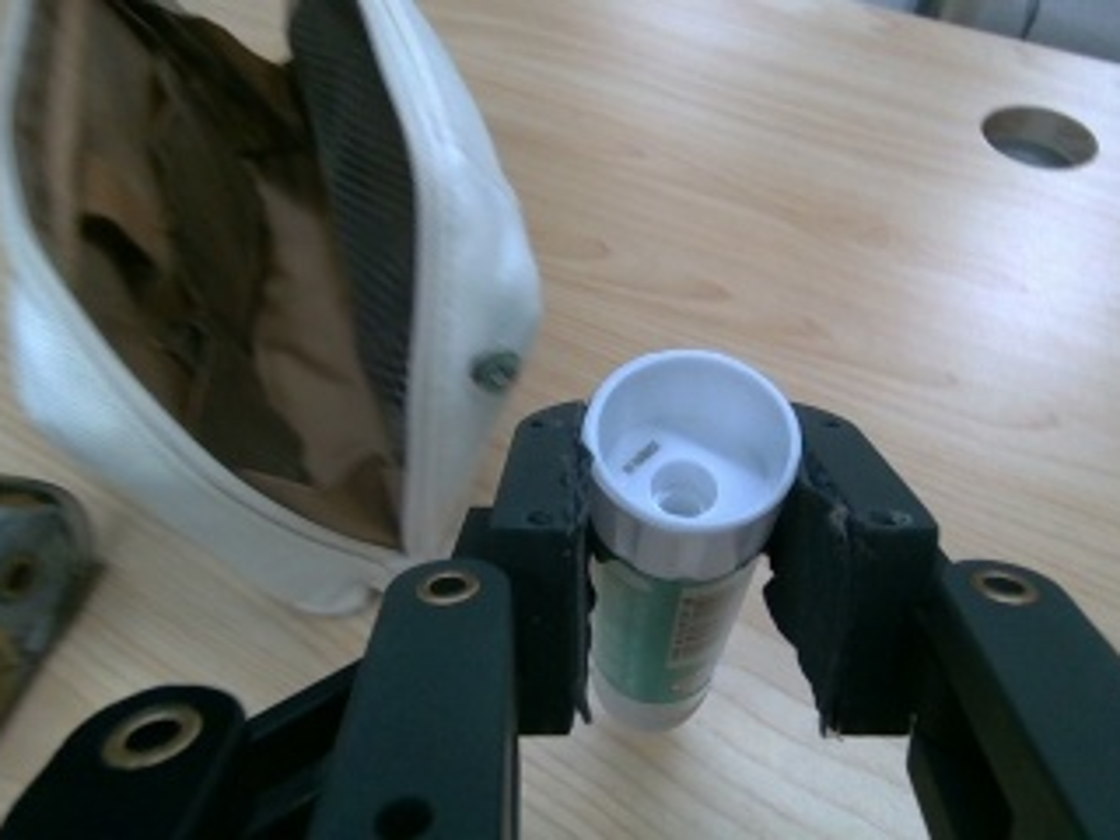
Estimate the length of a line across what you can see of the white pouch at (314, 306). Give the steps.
Actual span: about 9.2 cm
Opposite edges: (12, 306), (537, 306)
Span in the image = 537 - 12 = 525 px
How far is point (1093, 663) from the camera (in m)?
0.060
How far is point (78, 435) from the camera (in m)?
0.131
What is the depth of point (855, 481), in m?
0.082
